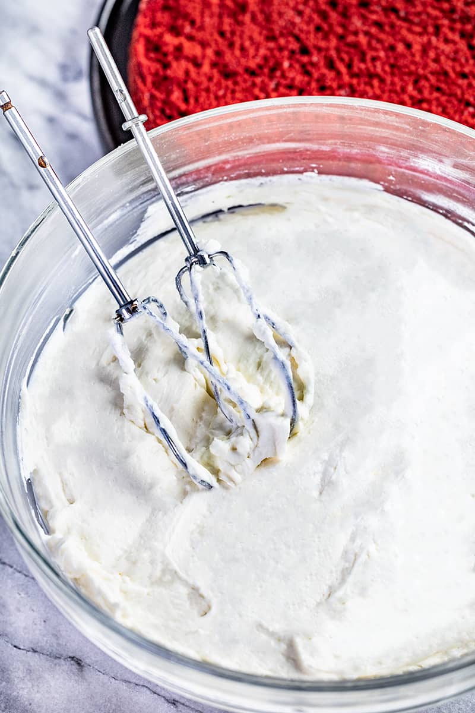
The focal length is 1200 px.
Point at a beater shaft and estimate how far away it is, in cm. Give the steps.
Location: (143, 140)
Edges: (92, 27), (199, 260)
Apparent span = √((199 - 92)² + (260 - 27)²) = 256 px
Physical span ≈ 10.3 cm
Distance from the camera = focal length × physical span / apparent span = 1200 × 10.3 / 256 = 48.3 cm
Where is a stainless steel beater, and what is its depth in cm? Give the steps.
Location: (193, 246)
Edges: (88, 32), (290, 432)
Apparent span = √((290 - 88)² + (432 - 32)²) = 448 px
Physical span ≈ 18.4 cm
Distance from the camera = focal length × physical span / apparent span = 1200 × 18.4 / 448 = 49.3 cm
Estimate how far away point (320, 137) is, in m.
0.577
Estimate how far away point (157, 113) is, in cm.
64.2
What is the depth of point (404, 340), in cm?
52.4
